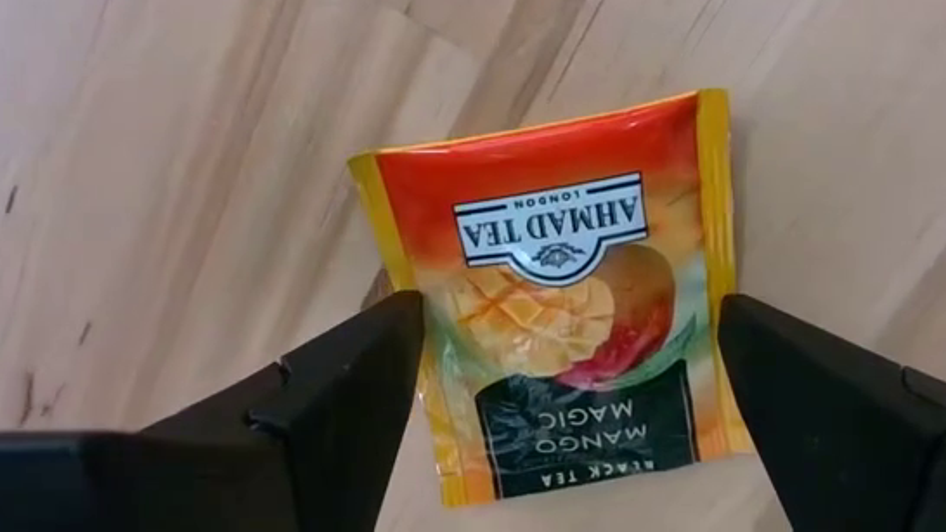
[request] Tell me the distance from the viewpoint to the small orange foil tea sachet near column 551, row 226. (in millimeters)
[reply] 94
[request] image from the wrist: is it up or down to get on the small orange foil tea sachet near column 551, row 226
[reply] up
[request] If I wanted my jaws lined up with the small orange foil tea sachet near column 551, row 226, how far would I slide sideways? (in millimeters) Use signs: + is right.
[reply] -7
